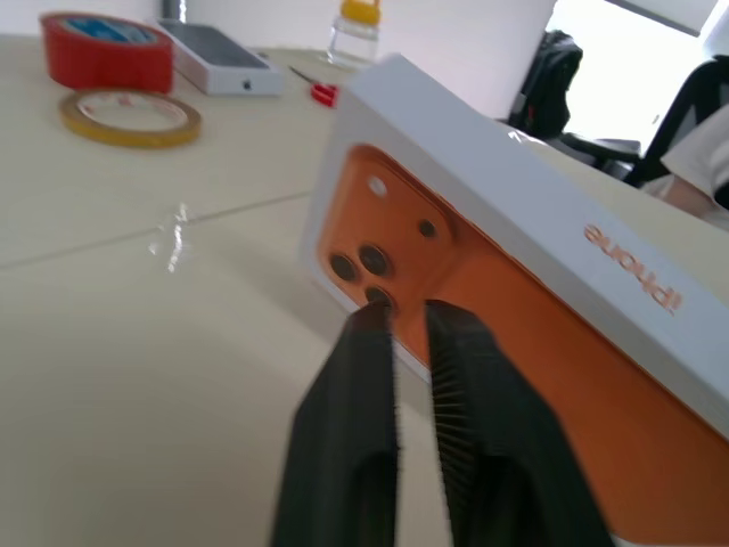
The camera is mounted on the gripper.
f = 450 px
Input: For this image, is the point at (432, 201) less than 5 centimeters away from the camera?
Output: no
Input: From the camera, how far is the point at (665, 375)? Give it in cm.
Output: 11.1 centimeters
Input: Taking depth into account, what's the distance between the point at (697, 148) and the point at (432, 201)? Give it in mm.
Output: 1057 millimeters
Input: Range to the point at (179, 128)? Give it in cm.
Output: 38.1 centimeters
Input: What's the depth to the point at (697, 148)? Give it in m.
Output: 0.914 meters
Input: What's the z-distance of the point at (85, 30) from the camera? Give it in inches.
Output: 17.3 inches
